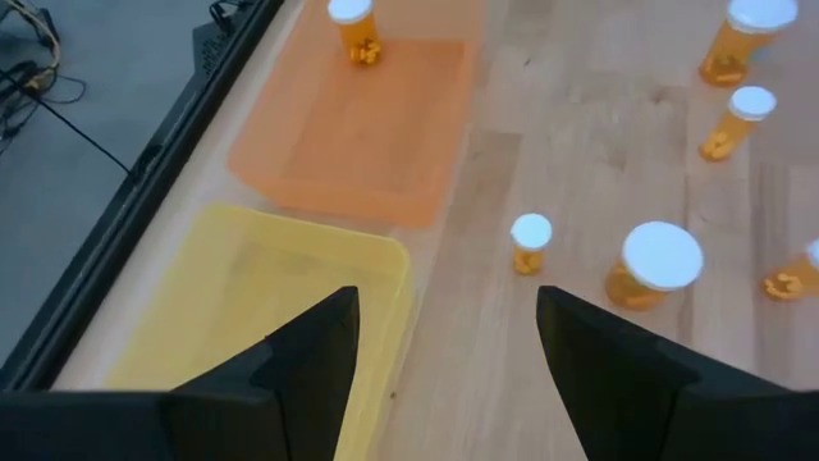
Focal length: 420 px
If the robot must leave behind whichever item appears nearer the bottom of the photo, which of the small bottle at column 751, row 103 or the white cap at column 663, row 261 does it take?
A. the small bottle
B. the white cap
A. the small bottle
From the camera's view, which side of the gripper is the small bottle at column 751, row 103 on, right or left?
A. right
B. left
A. right
